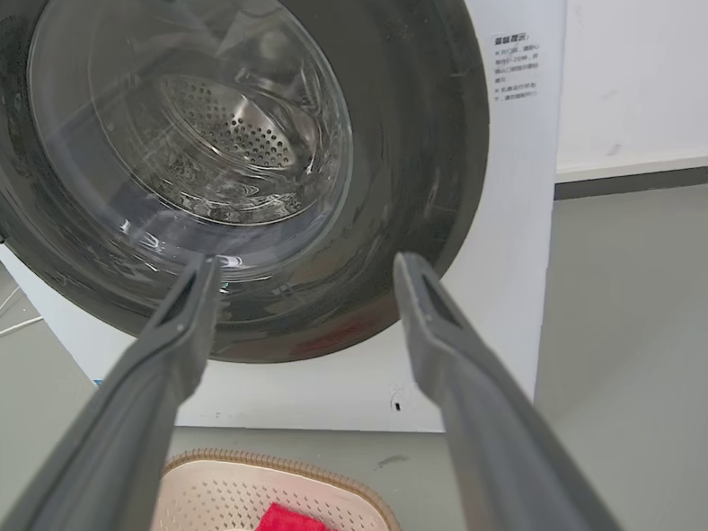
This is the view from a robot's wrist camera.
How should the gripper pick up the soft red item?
Reach down from above, pinch a fold of the red material, and lift it slowly so it doesn't snag on the rim.
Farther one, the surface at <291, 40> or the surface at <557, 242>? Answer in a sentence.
Comparing the surface at <557, 242> and the surface at <291, 40>, the more distant object is the surface at <557, 242>.
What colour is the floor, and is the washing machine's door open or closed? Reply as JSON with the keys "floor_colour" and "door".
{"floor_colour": "grey", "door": "closed"}
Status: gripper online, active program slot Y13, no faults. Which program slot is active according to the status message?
The active program slot is Y13.
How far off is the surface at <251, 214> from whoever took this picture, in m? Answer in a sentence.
In camera coordinates, the surface at <251, 214> has a depth of 0.490 meters.
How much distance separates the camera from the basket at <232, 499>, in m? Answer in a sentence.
The basket at <232, 499> is at a depth of 0.558 meters.
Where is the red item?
The red item is inside the light-coloured basket in front of the washing machine.
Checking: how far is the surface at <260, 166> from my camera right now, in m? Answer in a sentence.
The camera is separated from the surface at <260, 166> by 0.458 meters.
